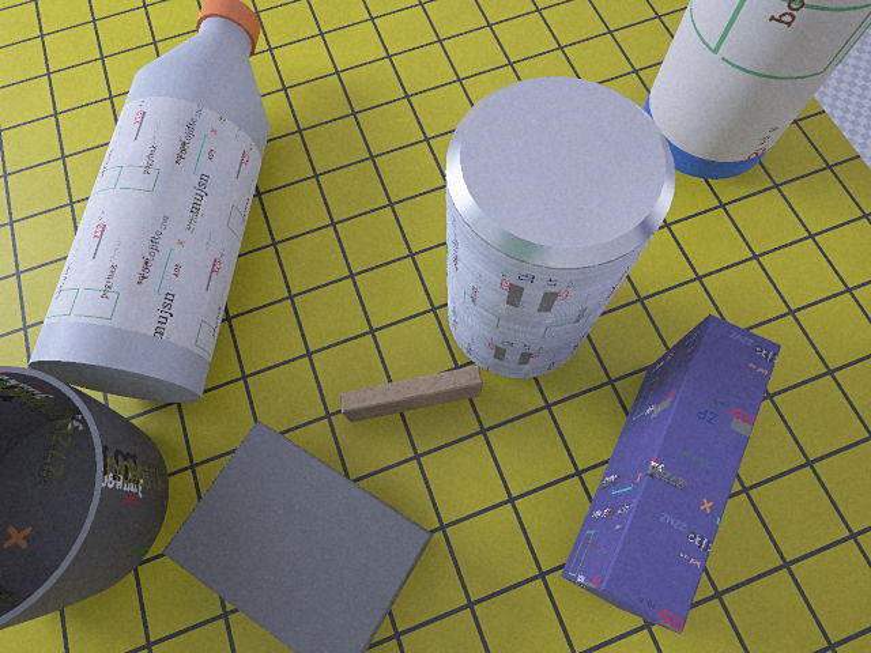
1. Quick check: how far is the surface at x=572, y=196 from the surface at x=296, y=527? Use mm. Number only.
155
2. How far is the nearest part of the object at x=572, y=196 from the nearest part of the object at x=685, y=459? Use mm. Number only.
32
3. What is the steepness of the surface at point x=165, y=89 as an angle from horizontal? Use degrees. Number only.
0
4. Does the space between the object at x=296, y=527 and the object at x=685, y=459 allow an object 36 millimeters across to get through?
Yes.
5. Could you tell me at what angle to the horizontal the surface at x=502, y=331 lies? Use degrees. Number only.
90
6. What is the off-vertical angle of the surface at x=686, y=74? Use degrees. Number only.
0
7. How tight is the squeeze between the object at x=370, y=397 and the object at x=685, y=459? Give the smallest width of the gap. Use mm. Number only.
63
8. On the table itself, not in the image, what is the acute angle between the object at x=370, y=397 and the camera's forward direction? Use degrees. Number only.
83
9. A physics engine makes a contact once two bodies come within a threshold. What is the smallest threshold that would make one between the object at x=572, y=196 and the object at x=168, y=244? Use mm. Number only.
98
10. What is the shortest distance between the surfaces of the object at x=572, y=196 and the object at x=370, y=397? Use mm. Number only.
5
